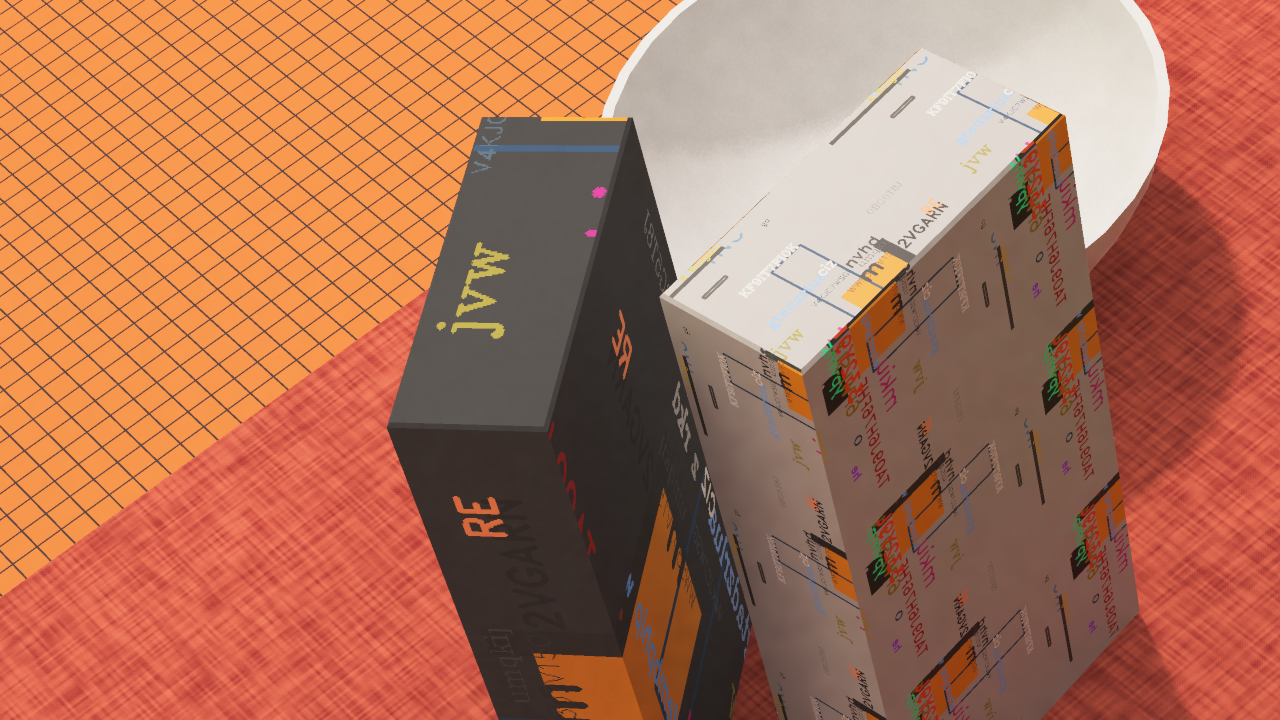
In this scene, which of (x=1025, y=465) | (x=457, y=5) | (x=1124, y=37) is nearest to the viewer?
(x=1025, y=465)

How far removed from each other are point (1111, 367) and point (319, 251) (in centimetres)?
112.8

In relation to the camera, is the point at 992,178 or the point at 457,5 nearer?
the point at 992,178

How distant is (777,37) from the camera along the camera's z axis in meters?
0.99

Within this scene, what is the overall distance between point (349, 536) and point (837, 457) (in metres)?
0.24

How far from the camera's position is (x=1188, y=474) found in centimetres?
90.0

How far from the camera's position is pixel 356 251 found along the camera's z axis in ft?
6.58

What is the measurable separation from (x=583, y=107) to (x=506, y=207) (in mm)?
1285

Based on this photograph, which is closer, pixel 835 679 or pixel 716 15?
pixel 835 679

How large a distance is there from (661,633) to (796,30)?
242 mm

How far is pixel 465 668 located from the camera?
90.4 centimetres

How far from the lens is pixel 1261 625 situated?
865 millimetres

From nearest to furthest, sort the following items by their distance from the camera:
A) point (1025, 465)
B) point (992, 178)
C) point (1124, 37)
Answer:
point (992, 178)
point (1025, 465)
point (1124, 37)

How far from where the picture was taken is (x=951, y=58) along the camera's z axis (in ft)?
3.25

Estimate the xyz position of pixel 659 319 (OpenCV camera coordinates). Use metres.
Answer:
(0.004, -0.009, 0.805)

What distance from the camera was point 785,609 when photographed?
2.623 feet

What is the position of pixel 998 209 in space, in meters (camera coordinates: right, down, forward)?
(0.075, -0.031, 0.743)

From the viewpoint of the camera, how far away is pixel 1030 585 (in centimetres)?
82.6

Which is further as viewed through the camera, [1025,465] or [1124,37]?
[1124,37]

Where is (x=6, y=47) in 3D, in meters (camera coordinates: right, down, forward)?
(-0.386, -0.191, 2.182)

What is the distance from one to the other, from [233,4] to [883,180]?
1.46 meters

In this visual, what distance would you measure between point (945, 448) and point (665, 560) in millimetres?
80

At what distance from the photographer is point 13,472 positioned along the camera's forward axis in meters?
1.95
